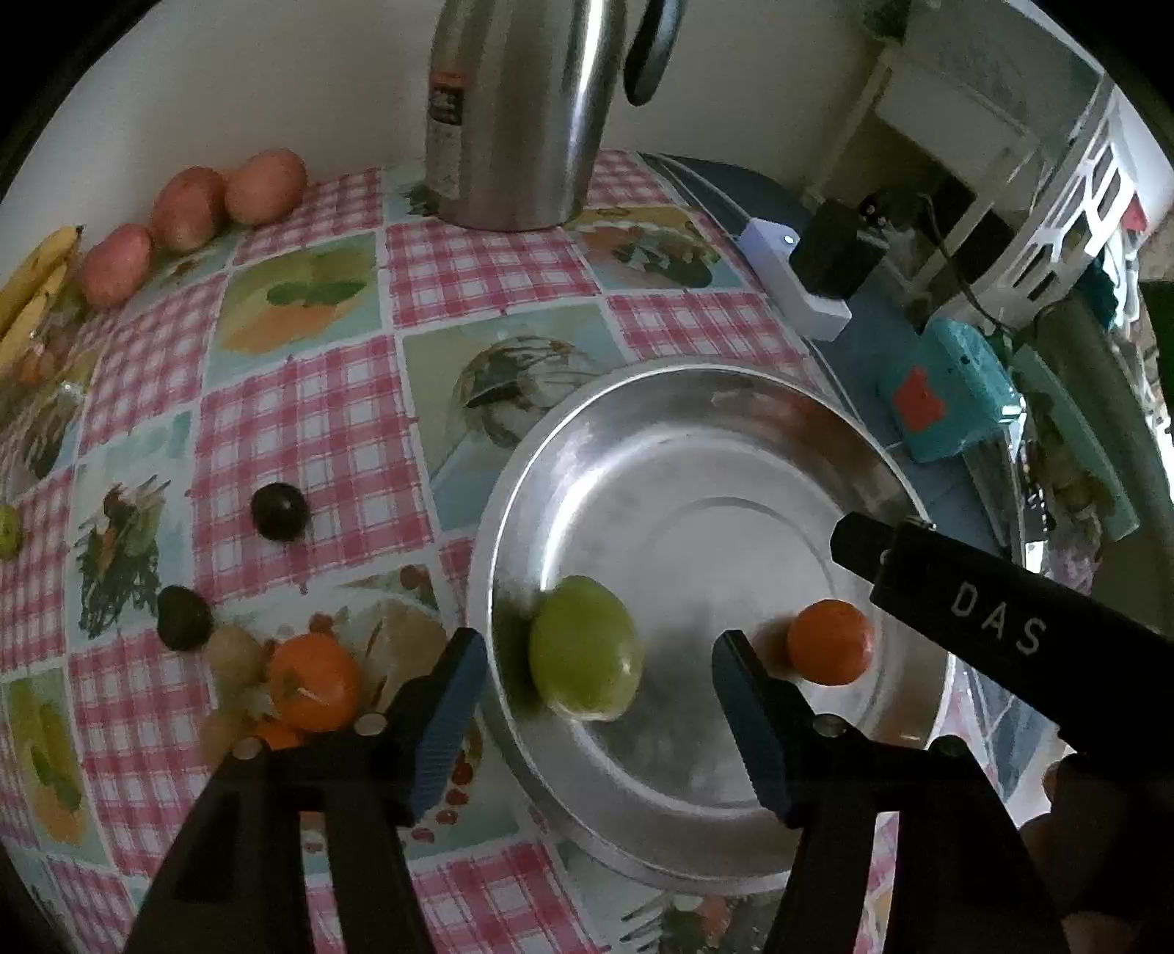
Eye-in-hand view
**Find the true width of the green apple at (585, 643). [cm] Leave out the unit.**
3.8

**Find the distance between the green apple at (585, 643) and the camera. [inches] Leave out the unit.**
5.6

